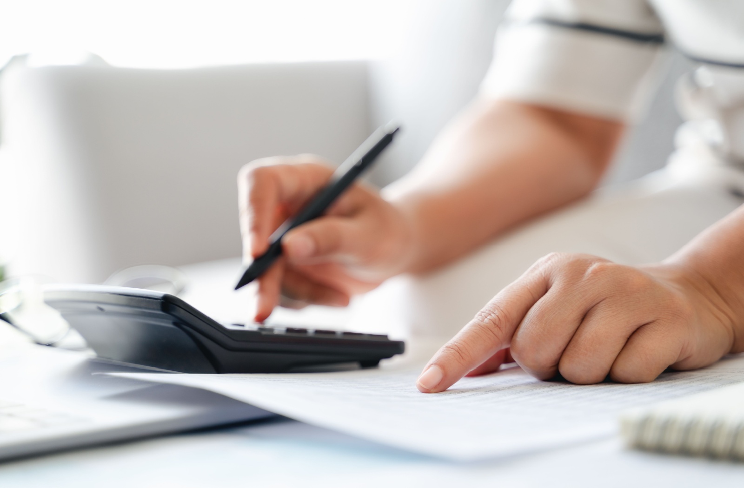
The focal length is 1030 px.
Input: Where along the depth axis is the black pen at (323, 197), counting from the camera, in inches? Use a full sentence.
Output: The black pen at (323, 197) has a depth from the camera of 23.8 inches.
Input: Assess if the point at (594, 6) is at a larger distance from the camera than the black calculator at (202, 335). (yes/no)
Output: Yes.
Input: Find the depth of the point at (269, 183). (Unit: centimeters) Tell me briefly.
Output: The depth of the point at (269, 183) is 59.9 centimeters.
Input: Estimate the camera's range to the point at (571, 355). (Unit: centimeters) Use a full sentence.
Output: Measured from the camera, the point at (571, 355) is 42.9 centimeters away.
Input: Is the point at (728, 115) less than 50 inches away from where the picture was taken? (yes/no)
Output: Yes.
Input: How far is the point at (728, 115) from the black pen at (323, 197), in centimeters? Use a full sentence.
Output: The black pen at (323, 197) lies at a distance from the point at (728, 115) of about 26.6 centimeters.
